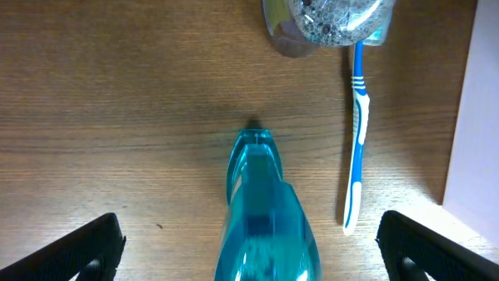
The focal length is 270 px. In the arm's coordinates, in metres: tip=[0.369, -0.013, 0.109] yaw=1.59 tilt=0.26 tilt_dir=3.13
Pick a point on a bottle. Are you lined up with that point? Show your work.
Bottle: at (267, 252)
Spot straight below the gripper: (250, 227)
Offset right in the picture ≈ 0.005 m
Offset up in the picture ≈ -0.001 m
Picture right, in the arm's axes = (cos(yaw), sin(yaw)) = (cos(1.59), sin(1.59)) = (-0.019, 1.000)
Picture up, in the arm's axes = (-sin(yaw), cos(yaw)) = (-1.000, -0.019)
Move = offset right × picture right + offset up × picture up = 0.005 × (-0.019, 1.000) + (-0.001) × (-1.000, -0.019) = (0.001, 0.005) m
New position = tip + move = (0.369, -0.013) + (0.001, 0.005) = (0.370, -0.008) m
Distance to move = √(0.001² + 0.005²) = 0.005 m
Lined up (within 0.02 m)? 0.005 < 0.02, so yes
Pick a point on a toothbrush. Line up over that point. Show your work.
Toothbrush: at (361, 110)
Spot straight below the gripper: (250, 227)
Offset right in the picture ≈ 0.081 m
Offset up in the picture ≈ 0.027 m
Picture right, in the arm's axes = (cos(yaw), sin(yaw)) = (cos(1.59), sin(1.59)) = (-0.019, 1.000)
Picture up, in the arm's axes = (-sin(yaw), cos(yaw)) = (-1.000, -0.019)
Move = offset right × picture right + offset up × picture up = 0.081 × (-0.019, 1.000) + 0.027 × (-1.000, -0.019) = (-0.029, 0.080) m
New position = tip + move = (0.369, -0.013) + (-0.029, 0.080) = (0.340, 0.067) m
Distance to move = √((-0.029)² + 0.080²) = 0.085 m
Lined up before the move (within 0.02 m)? 0.085 ≥ 0.02, so no
